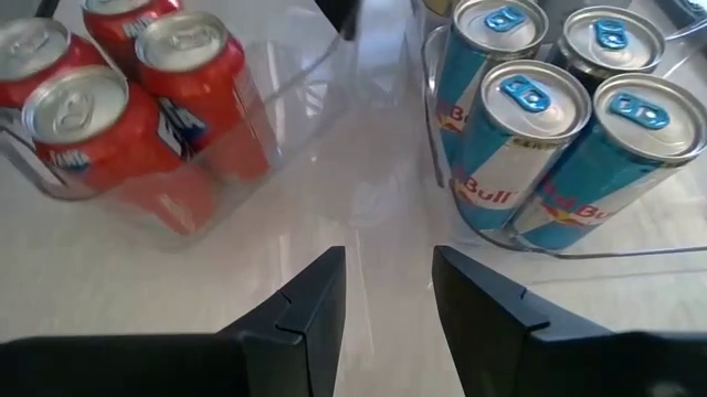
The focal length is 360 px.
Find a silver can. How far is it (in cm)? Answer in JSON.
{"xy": [610, 44], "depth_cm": 19.1}
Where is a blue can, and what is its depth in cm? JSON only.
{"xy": [531, 111], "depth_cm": 17.1}
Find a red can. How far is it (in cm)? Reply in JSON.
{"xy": [99, 127], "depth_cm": 18.0}
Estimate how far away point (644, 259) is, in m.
0.279
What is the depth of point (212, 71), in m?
0.199
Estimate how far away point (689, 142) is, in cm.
16.1
